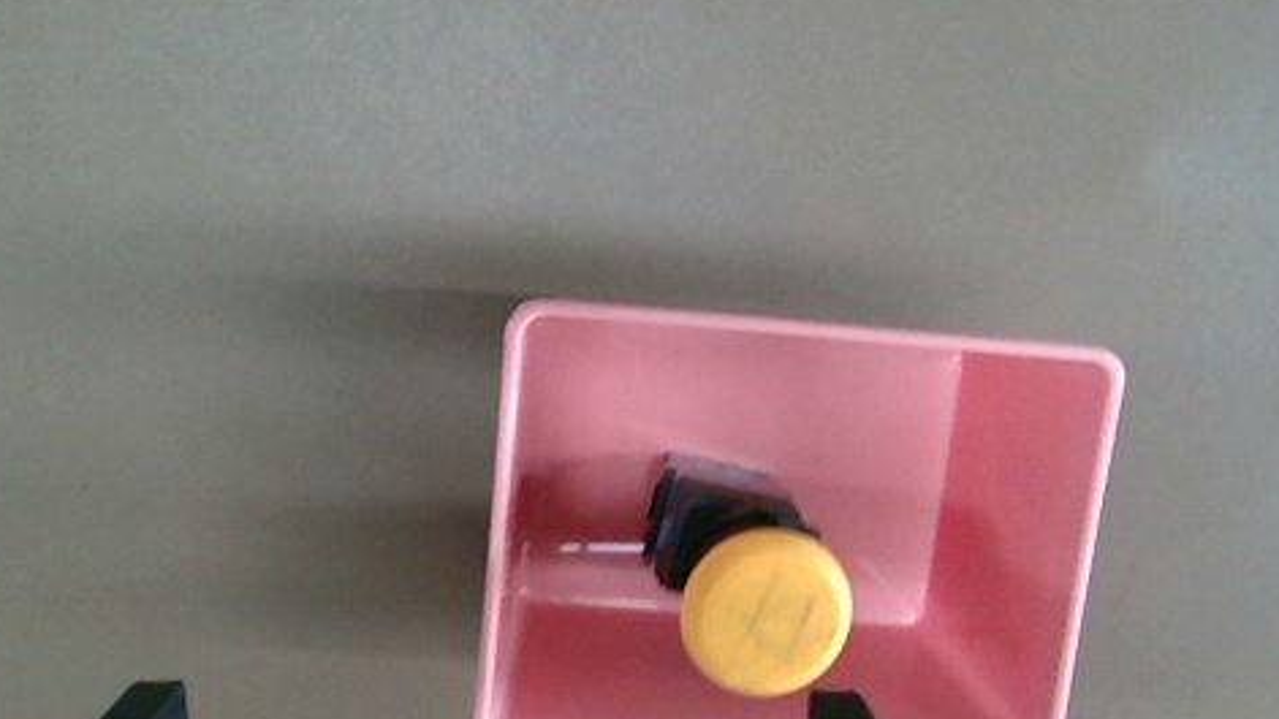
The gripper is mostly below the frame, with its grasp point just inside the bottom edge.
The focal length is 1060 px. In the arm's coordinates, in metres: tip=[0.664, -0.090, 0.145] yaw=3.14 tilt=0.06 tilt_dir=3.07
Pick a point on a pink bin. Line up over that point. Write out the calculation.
Pink bin: at (940, 457)
Where the gripper would land: (507, 552)
Error right in the picture ≈ 0.131 m
Error up in the picture ≈ 0.001 m
Picture right, in the arm's axes = (cos(yaw), sin(yaw)) = (cos(3.14), sin(3.14)) = (-1.000, 0.002)
Picture up, in the arm's axes = (-sin(yaw), cos(yaw)) = (-0.002, -1.000)
Move = error right · picture right + error up · picture up = 0.131 · (-1.000, 0.002) + 0.001 · (-0.002, -1.000) = (-0.131, -0.001) m
New position = tip + move = (0.664, -0.090) + (-0.131, -0.001) = (0.533, -0.091) m
Distance to move = √((-0.131)² + (-0.001)²) = 0.131 m
Lined up already (within 0.02 m)? 0.131 ≥ 0.02, so no
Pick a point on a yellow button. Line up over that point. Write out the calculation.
Yellow button: at (767, 611)
Where the gripper would land: (507, 552)
Error right in the picture ≈ 0.058 m
Error up in the picture ≈ -0.013 m
Picture right, in the arm's axes = (cos(yaw), sin(yaw)) = (cos(3.14), sin(3.14)) = (-1.000, 0.002)
Picture up, in the arm's axes = (-sin(yaw), cos(yaw)) = (-0.002, -1.000)
Move = error right · picture right + error up · picture up = 0.058 · (-1.000, 0.002) + (-0.013) · (-0.002, -1.000) = (-0.058, 0.013) m
New position = tip + move = (0.664, -0.090) + (-0.058, 0.013) = (0.606, -0.077) m
Distance to move = √((-0.058)² + 0.013²) = 0.059 m
Lined up already (within 0.02 m)? 0.059 ≥ 0.02, so no
